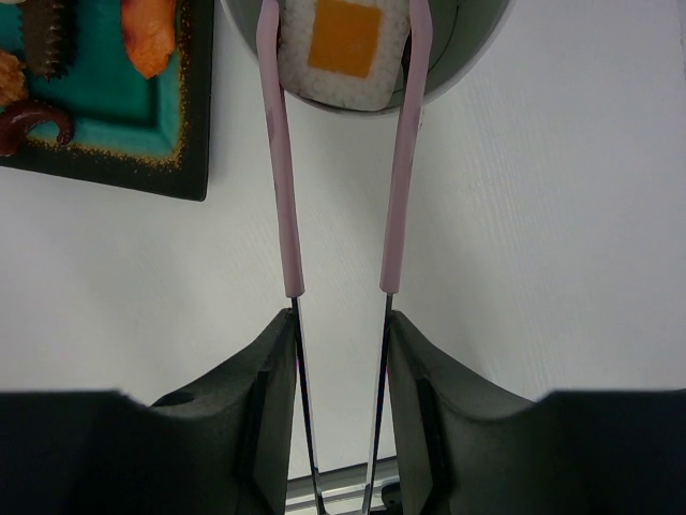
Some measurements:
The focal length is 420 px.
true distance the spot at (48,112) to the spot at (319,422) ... 34.8 cm
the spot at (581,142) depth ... 29.4 cm
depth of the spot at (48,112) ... 29.4 cm
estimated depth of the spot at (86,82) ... 29.4 cm
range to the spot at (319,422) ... 42.0 cm
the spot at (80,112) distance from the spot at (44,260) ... 14.7 cm
